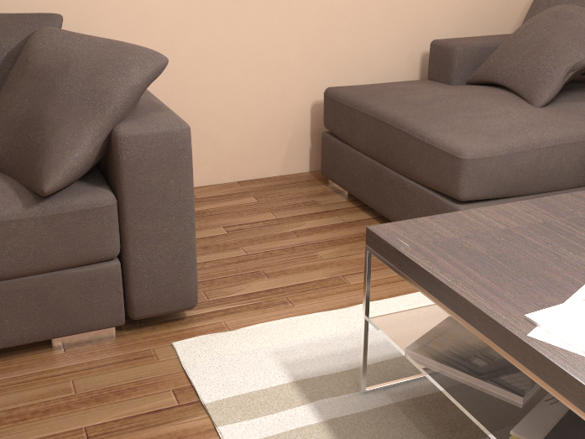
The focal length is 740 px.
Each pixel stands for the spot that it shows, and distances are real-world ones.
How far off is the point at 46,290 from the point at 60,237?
7.5 inches

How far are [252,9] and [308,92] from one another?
58 centimetres

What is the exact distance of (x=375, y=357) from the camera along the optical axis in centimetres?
252

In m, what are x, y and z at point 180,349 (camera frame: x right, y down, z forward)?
(-0.39, 0.45, 2.55)

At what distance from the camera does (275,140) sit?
4209 mm

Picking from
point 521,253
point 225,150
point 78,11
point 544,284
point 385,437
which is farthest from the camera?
point 225,150

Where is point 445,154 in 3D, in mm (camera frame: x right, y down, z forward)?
(614, -261, 3029)

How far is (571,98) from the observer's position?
3.52 m

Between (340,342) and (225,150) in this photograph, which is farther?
(225,150)

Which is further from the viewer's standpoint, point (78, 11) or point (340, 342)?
point (78, 11)

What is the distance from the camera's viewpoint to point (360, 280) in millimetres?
3062

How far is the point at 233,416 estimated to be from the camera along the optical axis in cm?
222

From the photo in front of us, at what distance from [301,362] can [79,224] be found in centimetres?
86

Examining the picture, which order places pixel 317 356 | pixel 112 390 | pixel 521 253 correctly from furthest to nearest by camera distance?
pixel 317 356
pixel 112 390
pixel 521 253

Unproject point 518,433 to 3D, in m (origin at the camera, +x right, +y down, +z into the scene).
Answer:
(0.51, 0.48, 1.74)

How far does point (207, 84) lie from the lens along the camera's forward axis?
3929 mm

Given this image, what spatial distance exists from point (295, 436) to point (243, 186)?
2154 millimetres

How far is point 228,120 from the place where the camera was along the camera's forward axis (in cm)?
405

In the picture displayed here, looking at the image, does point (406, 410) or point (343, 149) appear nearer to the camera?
point (406, 410)

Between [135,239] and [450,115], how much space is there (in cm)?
154

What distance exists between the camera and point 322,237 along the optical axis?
3.48 metres

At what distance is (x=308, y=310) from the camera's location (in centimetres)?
282

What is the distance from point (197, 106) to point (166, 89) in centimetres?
20
